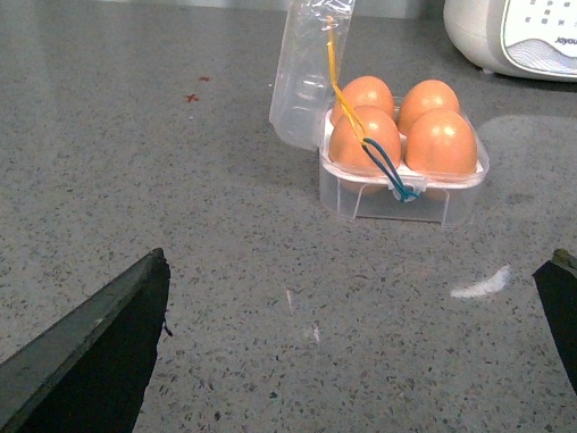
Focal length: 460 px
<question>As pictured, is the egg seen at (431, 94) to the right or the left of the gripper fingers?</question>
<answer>Right</answer>
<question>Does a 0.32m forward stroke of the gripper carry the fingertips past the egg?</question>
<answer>Yes</answer>
